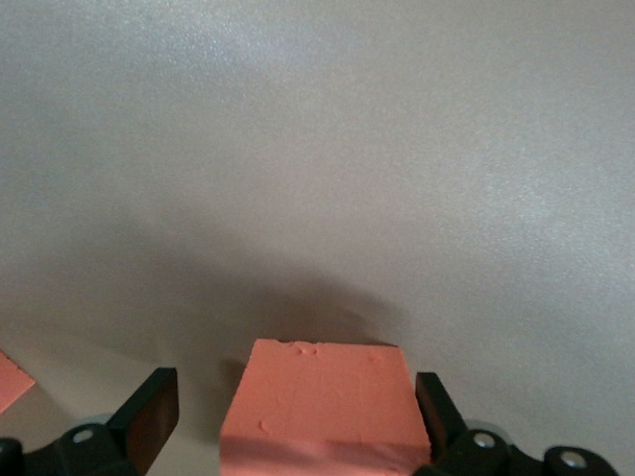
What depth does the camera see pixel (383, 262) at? Roughly 6 inches.
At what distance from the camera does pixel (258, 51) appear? Somewhere near 6 inches.
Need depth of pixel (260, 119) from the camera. It's about 6 inches away.
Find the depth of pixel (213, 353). 7 inches or so.
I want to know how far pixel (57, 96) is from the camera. Estimated at 6 inches.
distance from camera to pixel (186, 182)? That's 6 inches.
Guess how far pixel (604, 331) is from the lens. The depth is 7 inches.
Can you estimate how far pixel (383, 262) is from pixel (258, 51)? Approximately 4 inches.
